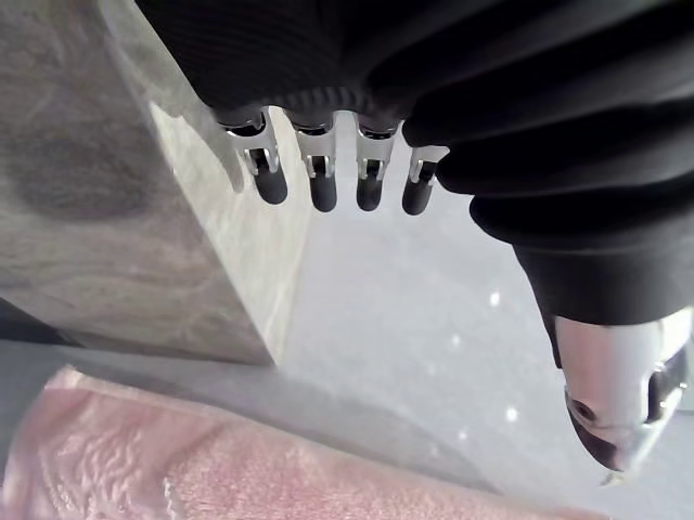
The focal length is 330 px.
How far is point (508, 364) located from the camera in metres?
0.438

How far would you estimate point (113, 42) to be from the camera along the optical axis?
0.108 metres

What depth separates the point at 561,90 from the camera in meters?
0.050

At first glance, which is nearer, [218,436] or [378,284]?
[218,436]

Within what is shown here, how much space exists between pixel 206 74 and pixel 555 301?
0.321ft

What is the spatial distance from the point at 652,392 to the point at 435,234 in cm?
47.9

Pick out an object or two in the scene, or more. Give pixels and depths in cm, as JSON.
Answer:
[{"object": "towel", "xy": [216, 470], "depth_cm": 27.4}]

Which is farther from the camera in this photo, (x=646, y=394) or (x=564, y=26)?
(x=646, y=394)

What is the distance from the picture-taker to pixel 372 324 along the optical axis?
448mm

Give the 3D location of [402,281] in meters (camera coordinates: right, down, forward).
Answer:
(0.070, 0.017, 0.493)

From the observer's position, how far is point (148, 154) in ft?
0.474

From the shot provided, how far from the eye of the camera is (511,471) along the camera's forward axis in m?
0.366

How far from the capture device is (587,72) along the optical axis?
0.047 metres

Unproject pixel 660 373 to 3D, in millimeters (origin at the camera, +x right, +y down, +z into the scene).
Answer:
(73, 25, 78)

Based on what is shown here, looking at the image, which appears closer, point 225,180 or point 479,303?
point 225,180

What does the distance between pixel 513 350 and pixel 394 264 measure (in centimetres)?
20.4

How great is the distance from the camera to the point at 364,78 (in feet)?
0.221

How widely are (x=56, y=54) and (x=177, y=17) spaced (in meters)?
0.085
